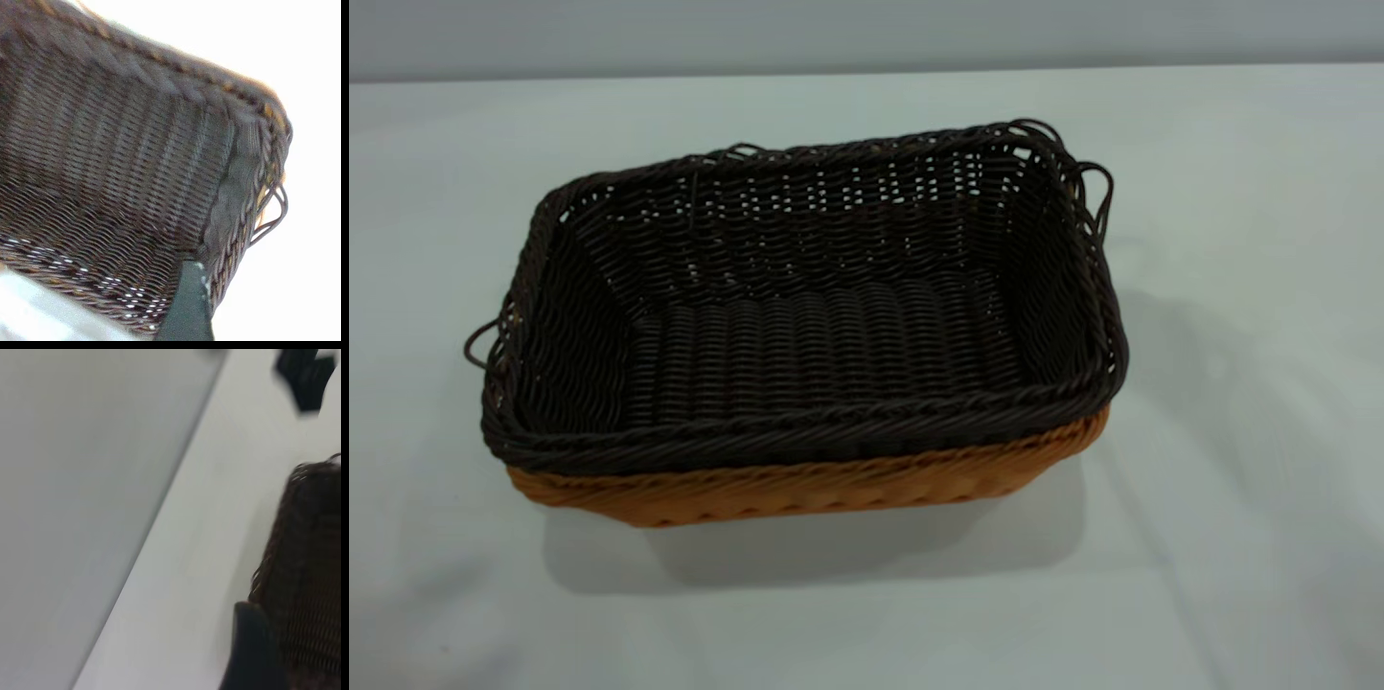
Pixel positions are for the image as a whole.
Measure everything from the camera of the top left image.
what's the real distance point (202,123) to point (338,327)
Roughly is fine.
Answer:
11 inches
What distance separates point (335,124) from the camera? Roughly is fine.
Answer:
18 inches
Range to point (338,327)? Roughly is fine.
Answer:
20 inches
Checking: how far is point (202,123) from my camera right now? Roughly is fine.
Answer:
17 inches
Tell me the distance from the camera to point (183,114). Roughly is fine.
Answer:
17 inches
Where along the depth axis is point (75,170), counting from the camera? Roughly is fine.
Answer:
18 inches
Quick one: depth of point (223,156)? Roughly is fine.
Answer:
17 inches
Is point (71,162) more distant from the camera than 30 inches? Return a boolean.
Answer:
false
